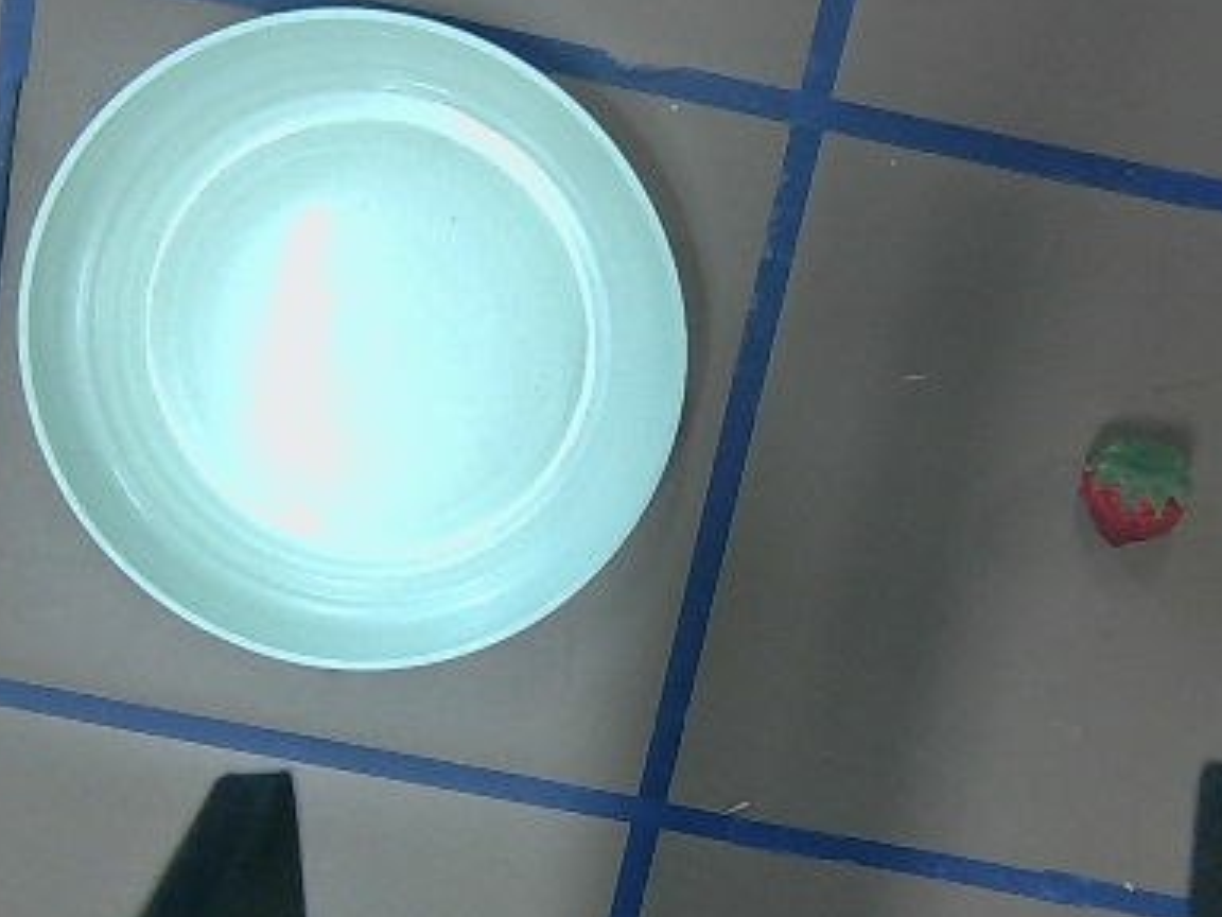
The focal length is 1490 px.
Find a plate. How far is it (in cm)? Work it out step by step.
Pixel: (351, 332)
Edge pixels: (20, 339), (685, 339)
Span in pixels = 685 - 20 = 665 px
Physical span ~ 19.6 cm
Distance from the camera = focal length * physical span / span in pixels = 1490 * 19.6 / 665 = 43.9 cm
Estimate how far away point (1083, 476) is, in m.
0.469
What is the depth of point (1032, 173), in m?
0.453
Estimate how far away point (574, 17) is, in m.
0.442
